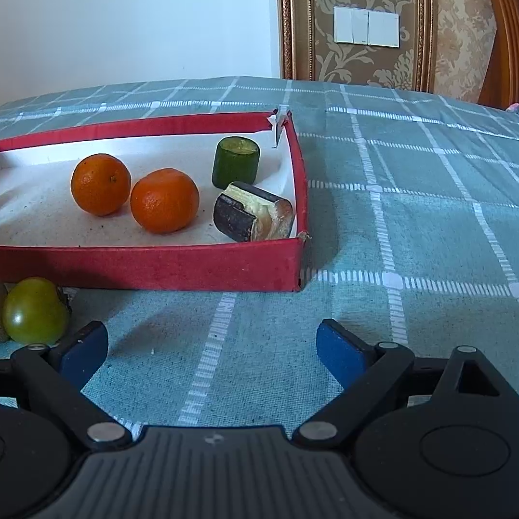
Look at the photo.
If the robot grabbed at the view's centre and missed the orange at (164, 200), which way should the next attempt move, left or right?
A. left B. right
A
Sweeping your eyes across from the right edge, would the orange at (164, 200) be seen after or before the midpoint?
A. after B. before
A
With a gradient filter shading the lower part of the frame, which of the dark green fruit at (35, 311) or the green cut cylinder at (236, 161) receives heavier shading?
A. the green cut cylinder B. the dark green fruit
B
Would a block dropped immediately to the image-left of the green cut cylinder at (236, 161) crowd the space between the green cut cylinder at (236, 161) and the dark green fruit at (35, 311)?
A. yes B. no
A
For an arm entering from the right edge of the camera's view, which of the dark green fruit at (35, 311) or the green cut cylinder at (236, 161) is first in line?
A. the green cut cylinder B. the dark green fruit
A
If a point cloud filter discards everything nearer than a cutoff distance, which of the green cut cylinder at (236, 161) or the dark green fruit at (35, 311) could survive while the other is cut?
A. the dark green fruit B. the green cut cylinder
B
